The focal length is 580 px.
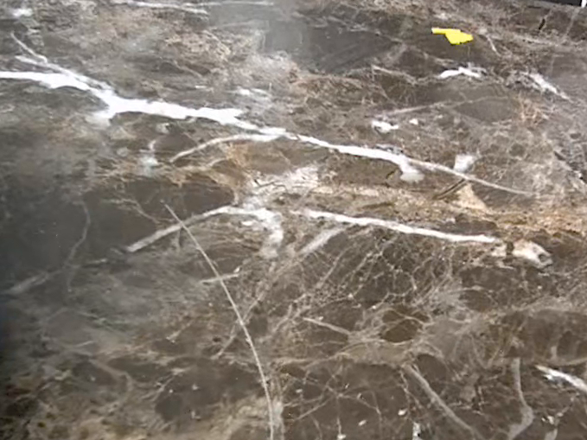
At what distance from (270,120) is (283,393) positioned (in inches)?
5.31

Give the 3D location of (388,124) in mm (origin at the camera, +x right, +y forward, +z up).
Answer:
(49, 291, 42)

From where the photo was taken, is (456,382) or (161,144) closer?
(456,382)

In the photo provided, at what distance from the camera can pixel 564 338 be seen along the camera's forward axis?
207 millimetres

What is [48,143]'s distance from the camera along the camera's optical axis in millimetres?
263

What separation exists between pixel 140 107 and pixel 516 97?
19.3 cm

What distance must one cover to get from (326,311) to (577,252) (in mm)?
117

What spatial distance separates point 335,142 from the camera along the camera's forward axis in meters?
0.278

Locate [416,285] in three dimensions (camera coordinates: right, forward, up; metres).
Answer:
(0.049, 0.222, -0.025)

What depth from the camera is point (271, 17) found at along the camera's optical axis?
346 mm

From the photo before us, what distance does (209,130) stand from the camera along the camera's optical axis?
0.907 feet

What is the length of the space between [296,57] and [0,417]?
0.213 meters

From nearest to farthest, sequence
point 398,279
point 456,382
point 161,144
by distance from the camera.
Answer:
point 456,382, point 398,279, point 161,144

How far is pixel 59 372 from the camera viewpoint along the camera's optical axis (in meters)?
0.190

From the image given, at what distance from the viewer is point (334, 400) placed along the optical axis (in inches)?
7.35

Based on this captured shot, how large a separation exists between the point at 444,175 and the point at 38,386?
18.1 cm

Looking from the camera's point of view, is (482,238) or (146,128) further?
(146,128)

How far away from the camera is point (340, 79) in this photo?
12.33 inches

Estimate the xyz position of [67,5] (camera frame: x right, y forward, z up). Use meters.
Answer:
(-0.108, 0.333, 0.096)

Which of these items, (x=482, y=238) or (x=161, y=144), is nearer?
(x=482, y=238)

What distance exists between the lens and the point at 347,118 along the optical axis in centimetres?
29.1

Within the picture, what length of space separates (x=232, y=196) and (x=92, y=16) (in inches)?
5.38

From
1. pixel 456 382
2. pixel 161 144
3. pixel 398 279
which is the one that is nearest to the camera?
pixel 456 382
